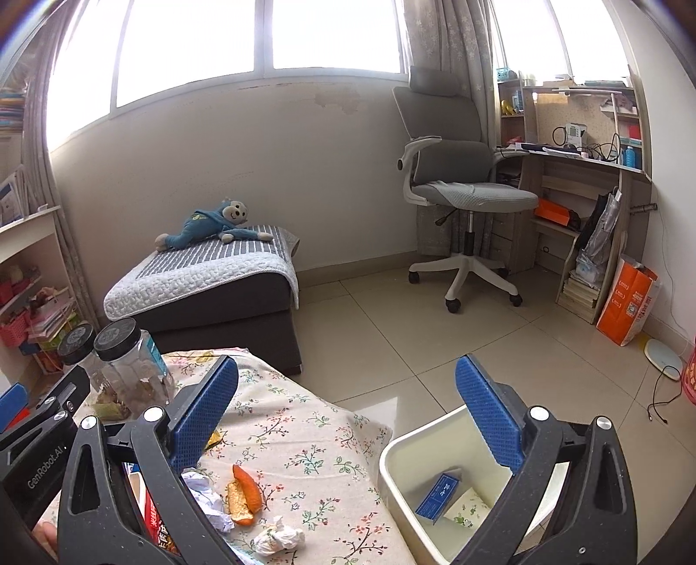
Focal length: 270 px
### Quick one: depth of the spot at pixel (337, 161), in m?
That's 1.171m.

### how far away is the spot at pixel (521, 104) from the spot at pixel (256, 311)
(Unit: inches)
About 71.2in apart.

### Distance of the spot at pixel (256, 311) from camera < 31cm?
No

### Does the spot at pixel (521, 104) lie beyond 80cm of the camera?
Yes

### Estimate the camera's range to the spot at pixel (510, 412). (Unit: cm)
Roughly 6.7cm.

